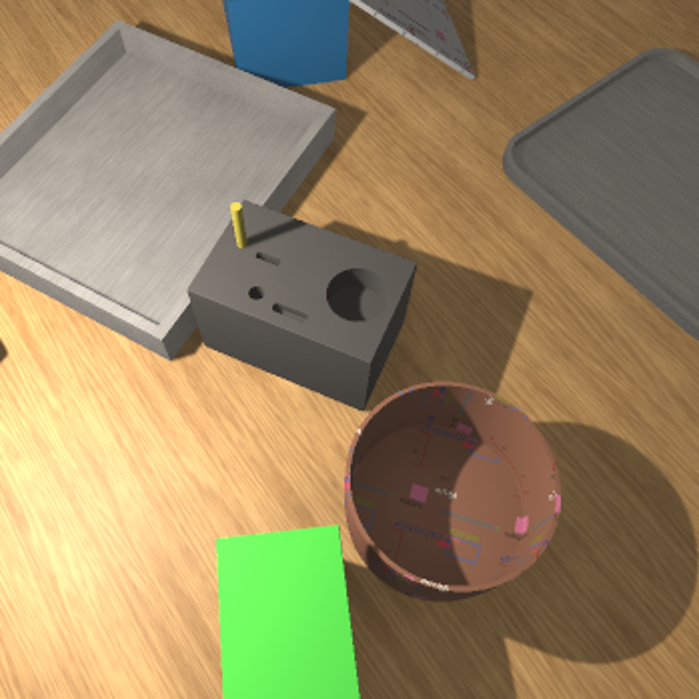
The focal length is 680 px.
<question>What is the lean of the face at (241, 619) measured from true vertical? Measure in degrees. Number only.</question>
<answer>90</answer>
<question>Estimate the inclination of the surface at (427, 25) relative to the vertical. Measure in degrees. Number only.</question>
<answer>51</answer>
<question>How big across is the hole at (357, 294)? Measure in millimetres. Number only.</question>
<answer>40</answer>
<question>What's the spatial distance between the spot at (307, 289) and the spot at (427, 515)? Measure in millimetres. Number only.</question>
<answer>166</answer>
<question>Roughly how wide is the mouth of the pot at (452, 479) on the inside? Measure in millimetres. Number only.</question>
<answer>117</answer>
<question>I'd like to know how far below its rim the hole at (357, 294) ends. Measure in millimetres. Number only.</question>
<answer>22</answer>
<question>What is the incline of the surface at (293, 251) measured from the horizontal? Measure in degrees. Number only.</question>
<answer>0</answer>
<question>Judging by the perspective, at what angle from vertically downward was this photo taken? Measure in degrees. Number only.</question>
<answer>27</answer>
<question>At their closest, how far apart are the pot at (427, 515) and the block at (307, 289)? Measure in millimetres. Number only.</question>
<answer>21</answer>
